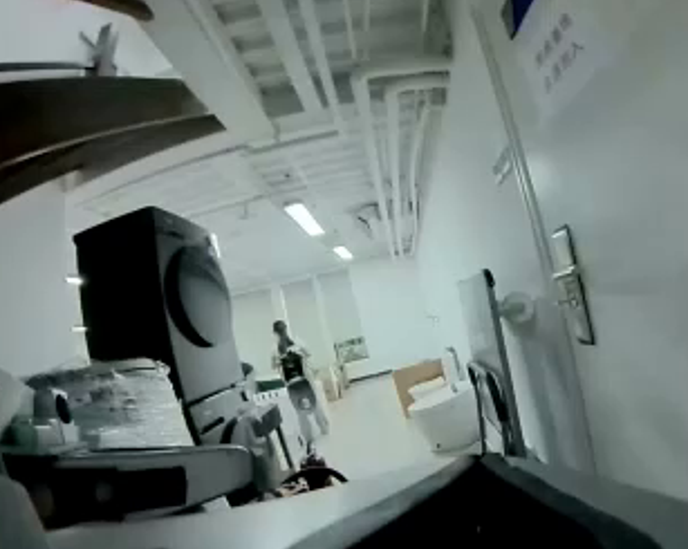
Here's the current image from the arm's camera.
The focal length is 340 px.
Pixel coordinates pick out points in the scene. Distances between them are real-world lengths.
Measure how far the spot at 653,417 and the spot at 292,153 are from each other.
Around 9.7 feet, point to point.
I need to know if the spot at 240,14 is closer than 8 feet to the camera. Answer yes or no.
Yes
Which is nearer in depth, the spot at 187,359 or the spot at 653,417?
The spot at 653,417 is closer.
